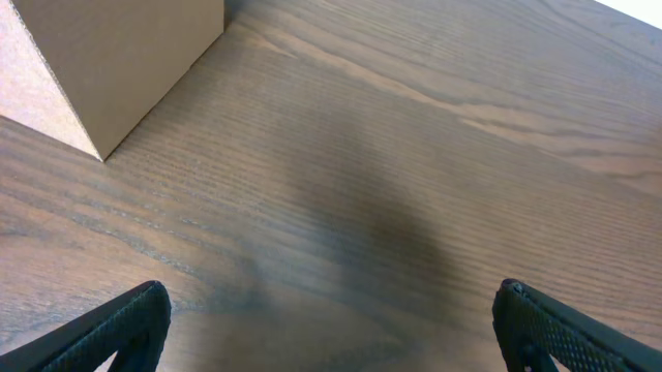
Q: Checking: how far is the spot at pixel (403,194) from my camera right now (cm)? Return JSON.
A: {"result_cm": 22.4}
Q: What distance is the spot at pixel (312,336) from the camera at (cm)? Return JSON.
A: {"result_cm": 16.7}
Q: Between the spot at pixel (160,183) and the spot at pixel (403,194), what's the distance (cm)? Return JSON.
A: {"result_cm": 14.8}
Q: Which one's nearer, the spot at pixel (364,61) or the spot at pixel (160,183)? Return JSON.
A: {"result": "spot at pixel (160,183)"}
